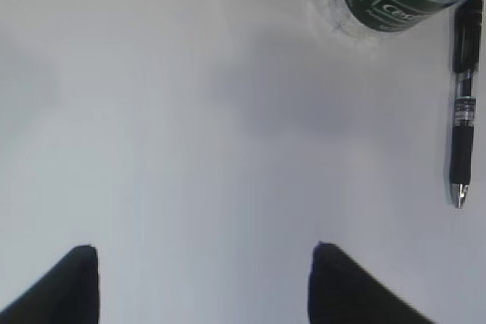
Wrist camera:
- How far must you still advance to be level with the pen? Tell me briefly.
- 24 cm along the approach axis.
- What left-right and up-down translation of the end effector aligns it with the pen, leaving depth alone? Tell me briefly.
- I'd say 18 cm to the right and 4 cm up.
